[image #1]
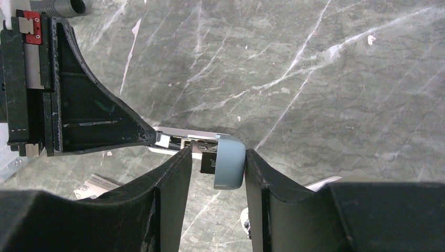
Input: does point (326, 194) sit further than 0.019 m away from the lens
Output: yes
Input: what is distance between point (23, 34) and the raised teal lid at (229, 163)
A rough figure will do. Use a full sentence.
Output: The vector from point (23, 34) to the raised teal lid at (229, 163) has a length of 0.15 m.
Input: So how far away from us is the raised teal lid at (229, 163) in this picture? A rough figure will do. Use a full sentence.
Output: The raised teal lid at (229, 163) has a depth from the camera of 0.13 m.
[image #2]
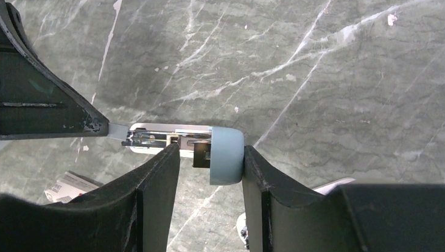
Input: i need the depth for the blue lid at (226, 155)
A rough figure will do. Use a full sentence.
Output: The range from the camera to the blue lid at (226, 155) is 0.15 m.
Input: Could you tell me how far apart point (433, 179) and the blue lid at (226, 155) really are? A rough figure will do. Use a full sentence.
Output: The real-world distance between point (433, 179) and the blue lid at (226, 155) is approximately 0.16 m.
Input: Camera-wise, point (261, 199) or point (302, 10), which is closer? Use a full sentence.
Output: Checking point (261, 199) against point (302, 10), the one with less depth is point (261, 199).
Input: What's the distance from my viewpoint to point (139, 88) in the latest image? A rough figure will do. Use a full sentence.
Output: From where the picture was taken, point (139, 88) in the latest image is about 0.27 m away.
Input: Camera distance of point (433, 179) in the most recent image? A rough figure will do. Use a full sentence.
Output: The camera is separated from point (433, 179) in the most recent image by 0.19 m.
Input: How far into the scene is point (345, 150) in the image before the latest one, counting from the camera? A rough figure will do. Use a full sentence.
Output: Measured from the camera, point (345, 150) in the image before the latest one is 0.21 m away.
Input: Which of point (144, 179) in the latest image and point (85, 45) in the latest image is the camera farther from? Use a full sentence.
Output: Out of point (144, 179) in the latest image and point (85, 45) in the latest image, the one further from the camera is point (85, 45) in the latest image.
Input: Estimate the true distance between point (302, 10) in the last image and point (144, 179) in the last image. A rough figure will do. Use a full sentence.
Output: Measured in 3D, the distance from point (302, 10) in the last image to point (144, 179) in the last image is 0.20 m.
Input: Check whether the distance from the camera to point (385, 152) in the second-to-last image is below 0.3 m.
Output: yes
